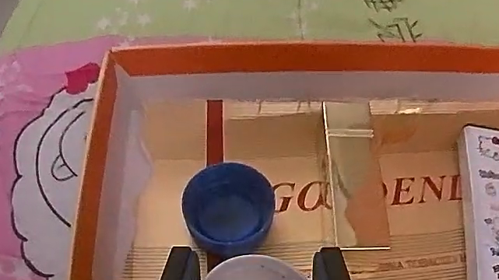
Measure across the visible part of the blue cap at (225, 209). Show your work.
Physical size ~ 3.0 cm
Opposite edges: (184, 219), (274, 199)
Size in the image = sqrt((274 - 184)**2 + (219 - 199)**2) = 92 px
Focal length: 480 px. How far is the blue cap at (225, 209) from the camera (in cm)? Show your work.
Distance = focal length * physical size / size in the image = 480 * 3.0 / 92 = 15.7 cm
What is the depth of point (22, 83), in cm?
20.6
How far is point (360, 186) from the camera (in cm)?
15.2
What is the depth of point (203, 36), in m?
0.22
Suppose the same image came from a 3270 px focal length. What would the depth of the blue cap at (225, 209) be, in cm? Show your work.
Distance = focal length * physical size / size in the image = 3270 * 3.0 / 92 = 106.6 cm
